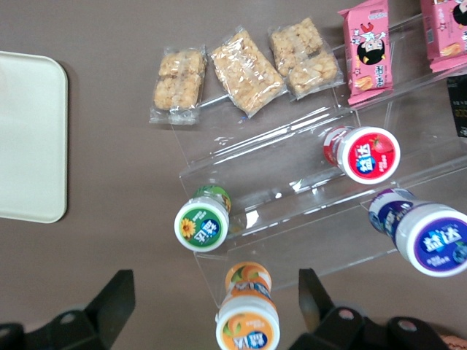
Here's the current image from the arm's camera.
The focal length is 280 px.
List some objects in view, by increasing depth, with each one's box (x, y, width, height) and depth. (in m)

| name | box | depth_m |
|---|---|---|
| orange labeled bottle | [216, 262, 64, 88] | 0.233 |
| pink snack packet | [421, 0, 46, 72] | 0.334 |
| pink snack packet | [339, 0, 54, 105] | 0.339 |
| wrapped beige snack bar | [288, 51, 51, 47] | 0.362 |
| wrapped beige snack bar | [270, 18, 53, 59] | 0.378 |
| wrapped beige snack bar | [211, 28, 75, 89] | 0.382 |
| wrapped beige snack bar | [150, 48, 57, 77] | 0.389 |
| white tray | [0, 51, 67, 172] | 0.439 |
| clear plastic display rack | [173, 15, 294, 290] | 0.455 |

